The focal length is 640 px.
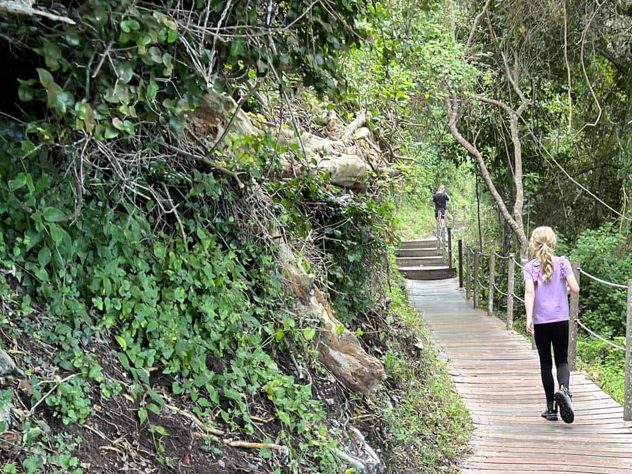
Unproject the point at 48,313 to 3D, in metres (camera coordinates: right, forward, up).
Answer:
(-1.05, 2.74, -0.30)

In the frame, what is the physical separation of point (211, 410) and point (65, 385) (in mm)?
806

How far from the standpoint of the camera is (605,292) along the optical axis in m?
11.0

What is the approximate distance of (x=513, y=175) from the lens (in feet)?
41.7

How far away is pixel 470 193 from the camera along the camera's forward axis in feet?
71.5

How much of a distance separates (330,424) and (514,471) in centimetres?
154

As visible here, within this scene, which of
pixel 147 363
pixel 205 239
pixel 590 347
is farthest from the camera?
pixel 590 347

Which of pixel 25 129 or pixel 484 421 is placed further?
pixel 484 421

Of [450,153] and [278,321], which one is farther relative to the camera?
[450,153]

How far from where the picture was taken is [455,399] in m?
5.86

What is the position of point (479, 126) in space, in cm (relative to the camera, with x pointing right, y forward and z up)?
(323, 1231, 217)

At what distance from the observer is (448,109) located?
35.2 ft

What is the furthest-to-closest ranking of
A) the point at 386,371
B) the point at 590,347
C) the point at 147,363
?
the point at 590,347 → the point at 386,371 → the point at 147,363

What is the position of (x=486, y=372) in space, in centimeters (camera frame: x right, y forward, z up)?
(189, 699, -150)

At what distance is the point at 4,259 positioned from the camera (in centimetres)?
265

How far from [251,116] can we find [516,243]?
11556 millimetres

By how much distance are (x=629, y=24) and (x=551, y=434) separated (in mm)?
7326

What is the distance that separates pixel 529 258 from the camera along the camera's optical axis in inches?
221

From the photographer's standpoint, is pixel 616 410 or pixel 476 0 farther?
pixel 476 0

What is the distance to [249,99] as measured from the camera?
3.52 m

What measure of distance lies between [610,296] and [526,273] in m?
6.59

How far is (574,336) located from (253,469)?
4588mm

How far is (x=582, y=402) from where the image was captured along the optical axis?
557 centimetres
